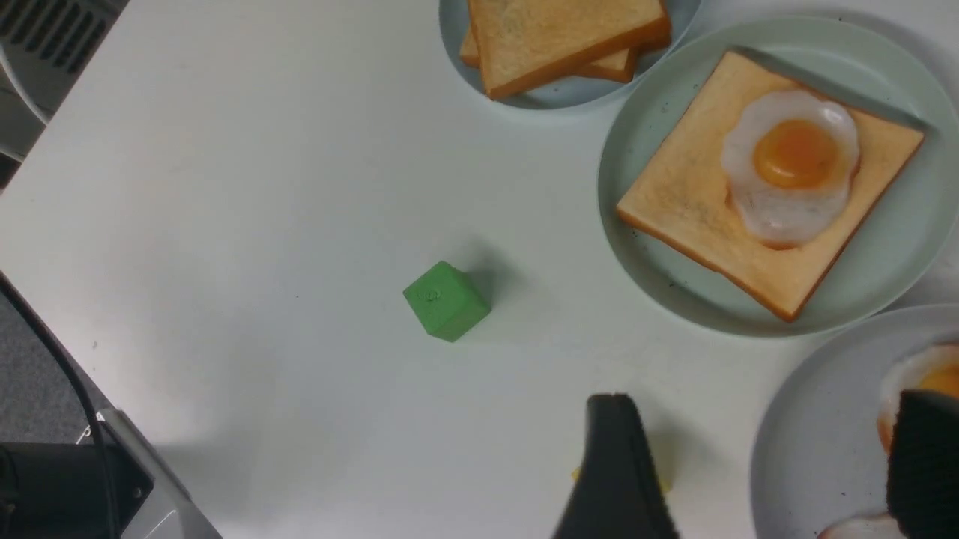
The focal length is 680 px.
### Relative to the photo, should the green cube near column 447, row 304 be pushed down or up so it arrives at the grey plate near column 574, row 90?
Up.

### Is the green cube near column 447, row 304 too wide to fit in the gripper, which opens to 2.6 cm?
Yep.

